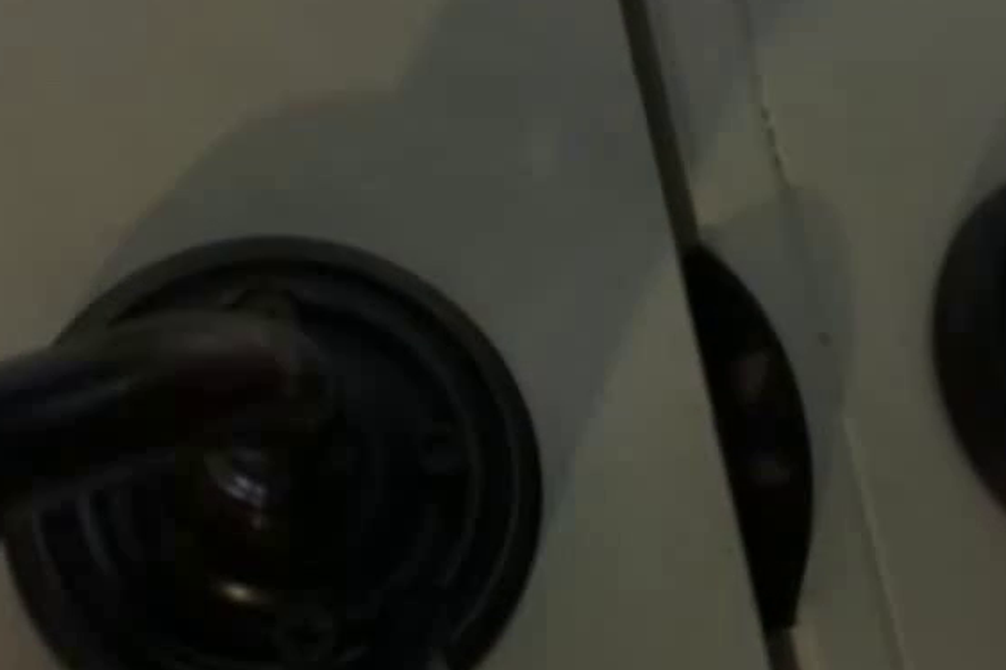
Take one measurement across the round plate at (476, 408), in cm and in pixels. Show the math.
Real size ≈ 6.7 cm
Edges: (8, 553), (525, 403)
Size in pixels = √((525 − 8)² + (553 − 403)²) = 538 px
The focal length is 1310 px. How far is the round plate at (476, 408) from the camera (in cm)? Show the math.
Distance from the camera = focal length × real size / size in pixels = 1310 × 6.7 / 538 = 16.3 cm
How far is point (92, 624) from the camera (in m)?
0.16
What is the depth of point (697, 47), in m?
0.21
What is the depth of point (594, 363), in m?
0.19
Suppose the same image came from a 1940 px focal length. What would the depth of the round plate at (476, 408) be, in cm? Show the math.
Distance from the camera = focal length × real size / size in pixels = 1940 × 6.7 / 538 = 24.2 cm
